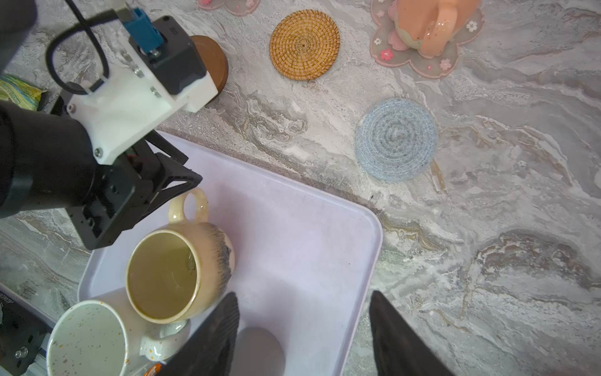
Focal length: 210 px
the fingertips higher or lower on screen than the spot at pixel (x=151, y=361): higher
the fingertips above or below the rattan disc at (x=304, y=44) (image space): below
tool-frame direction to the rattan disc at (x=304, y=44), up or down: up
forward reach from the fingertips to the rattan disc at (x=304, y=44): 31.2 centimeters
